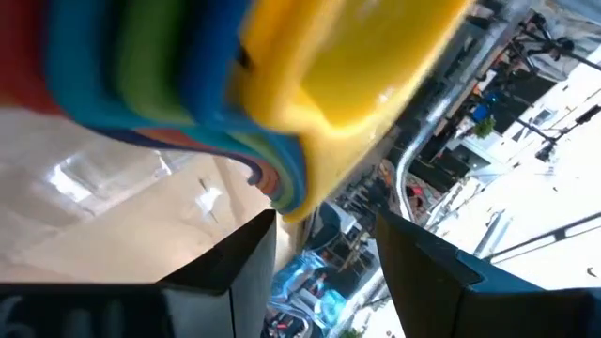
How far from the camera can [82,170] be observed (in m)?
0.111

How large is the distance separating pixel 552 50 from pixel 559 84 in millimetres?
378

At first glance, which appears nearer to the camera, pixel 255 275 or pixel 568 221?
pixel 255 275

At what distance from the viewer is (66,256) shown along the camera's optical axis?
0.133 metres

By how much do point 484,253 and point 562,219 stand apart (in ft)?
3.028

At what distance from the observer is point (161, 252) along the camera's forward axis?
19.9cm

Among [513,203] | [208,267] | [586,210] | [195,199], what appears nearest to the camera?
[208,267]

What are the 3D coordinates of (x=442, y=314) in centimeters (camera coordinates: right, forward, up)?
(3.1, 6.6, -3.1)

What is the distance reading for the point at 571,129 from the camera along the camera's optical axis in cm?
321.2

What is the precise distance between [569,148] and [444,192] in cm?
134.0

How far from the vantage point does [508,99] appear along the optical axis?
332.9 centimetres

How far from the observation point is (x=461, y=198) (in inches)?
150.93

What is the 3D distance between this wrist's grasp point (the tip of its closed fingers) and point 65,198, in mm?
100

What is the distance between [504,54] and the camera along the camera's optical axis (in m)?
3.233

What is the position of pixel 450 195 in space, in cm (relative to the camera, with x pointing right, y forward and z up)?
(189.1, 388.1, -30.6)

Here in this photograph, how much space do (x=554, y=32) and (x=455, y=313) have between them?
4.153 m

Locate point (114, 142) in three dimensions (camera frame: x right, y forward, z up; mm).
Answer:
(-71, 114, 11)

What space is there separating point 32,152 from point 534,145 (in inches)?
168.17

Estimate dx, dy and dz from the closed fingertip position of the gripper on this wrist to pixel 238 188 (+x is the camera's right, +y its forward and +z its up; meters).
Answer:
(-0.058, 0.117, 0.007)

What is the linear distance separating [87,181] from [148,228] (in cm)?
6.1

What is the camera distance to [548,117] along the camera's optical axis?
10.722 feet

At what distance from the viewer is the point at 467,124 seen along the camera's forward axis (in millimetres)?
3543

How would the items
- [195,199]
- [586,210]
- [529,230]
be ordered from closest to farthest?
1. [195,199]
2. [586,210]
3. [529,230]

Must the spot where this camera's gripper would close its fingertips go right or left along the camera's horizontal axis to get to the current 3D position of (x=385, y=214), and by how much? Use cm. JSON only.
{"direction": "right", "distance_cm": 1.8}

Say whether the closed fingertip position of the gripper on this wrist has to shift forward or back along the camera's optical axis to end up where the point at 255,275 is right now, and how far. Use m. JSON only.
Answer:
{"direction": "back", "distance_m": 0.033}

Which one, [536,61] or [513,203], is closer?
[536,61]

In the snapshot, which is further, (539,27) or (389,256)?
(539,27)
